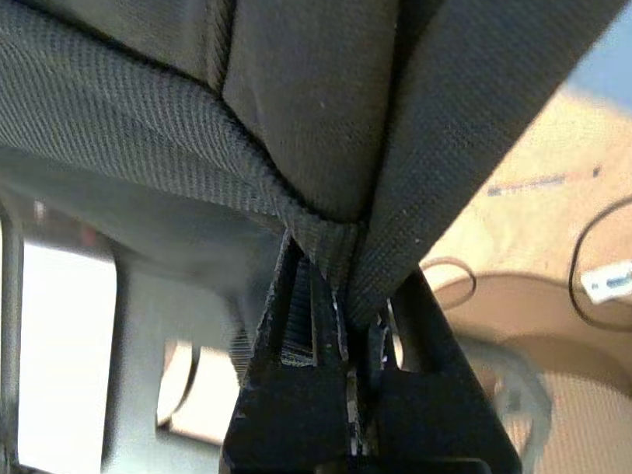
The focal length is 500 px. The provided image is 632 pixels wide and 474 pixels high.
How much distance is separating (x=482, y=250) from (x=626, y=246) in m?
0.234

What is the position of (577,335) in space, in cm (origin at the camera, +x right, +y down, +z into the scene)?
(49.6, 18.6, 96.7)

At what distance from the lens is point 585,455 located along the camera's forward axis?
2.748ft

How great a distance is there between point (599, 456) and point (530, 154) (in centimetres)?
51.2

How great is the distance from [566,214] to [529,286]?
156 millimetres

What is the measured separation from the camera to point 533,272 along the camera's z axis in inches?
36.14

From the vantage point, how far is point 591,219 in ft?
2.782

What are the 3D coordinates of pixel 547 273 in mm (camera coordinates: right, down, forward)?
(415, 64, 913)

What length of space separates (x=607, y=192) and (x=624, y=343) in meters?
0.324

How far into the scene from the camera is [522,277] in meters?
0.927

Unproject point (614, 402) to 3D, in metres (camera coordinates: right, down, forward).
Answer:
(0.542, 0.302, 0.928)

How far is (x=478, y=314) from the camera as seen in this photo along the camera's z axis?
97.8cm

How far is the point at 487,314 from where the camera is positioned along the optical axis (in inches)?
38.38

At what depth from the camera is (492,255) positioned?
2.999 ft

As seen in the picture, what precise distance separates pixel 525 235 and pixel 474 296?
0.153m

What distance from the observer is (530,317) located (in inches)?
37.97

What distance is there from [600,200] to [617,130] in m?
0.119

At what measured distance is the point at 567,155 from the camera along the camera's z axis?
0.803 meters
